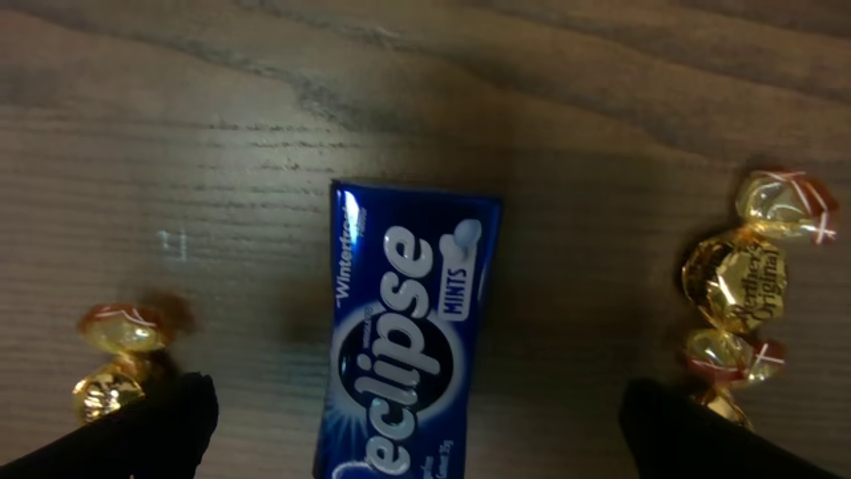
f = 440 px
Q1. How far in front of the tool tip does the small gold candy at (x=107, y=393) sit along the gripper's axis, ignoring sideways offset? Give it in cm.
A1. I'd say 0.8 cm.

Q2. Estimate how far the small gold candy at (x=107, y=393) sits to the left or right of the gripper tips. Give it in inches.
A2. 3.3 in to the left, approximately.

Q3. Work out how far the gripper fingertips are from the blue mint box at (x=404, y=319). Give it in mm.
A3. Something like 15 mm.

